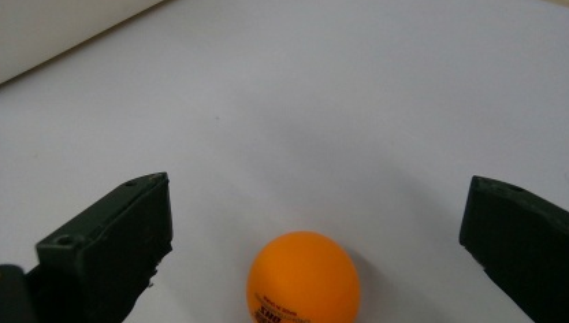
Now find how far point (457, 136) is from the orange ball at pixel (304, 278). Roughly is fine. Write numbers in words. Twelve centimetres
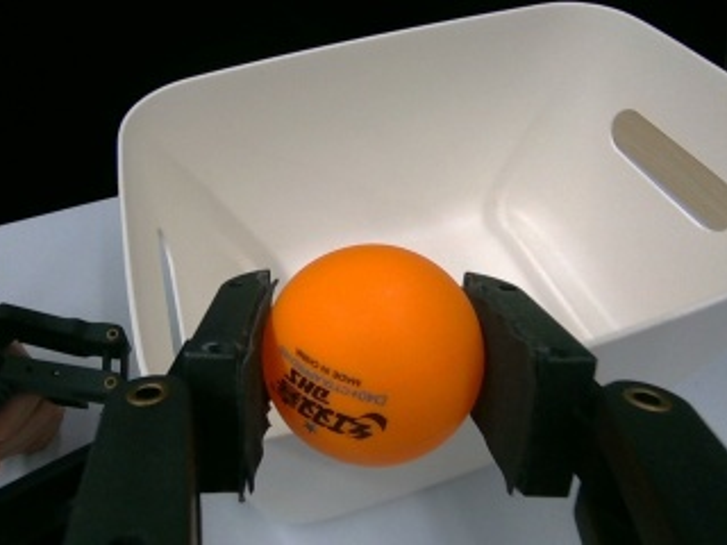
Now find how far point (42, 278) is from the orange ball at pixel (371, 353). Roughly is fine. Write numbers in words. Thirty-six centimetres
